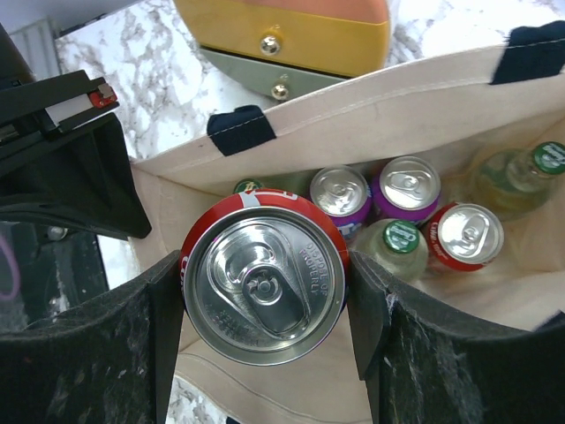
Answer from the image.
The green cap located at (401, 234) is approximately 2.6 cm in width.
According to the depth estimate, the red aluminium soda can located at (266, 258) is 11.7 cm from the camera.
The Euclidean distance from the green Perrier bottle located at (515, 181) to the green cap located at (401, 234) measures 12.2 cm.
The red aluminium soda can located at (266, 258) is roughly 5.7 cm across.
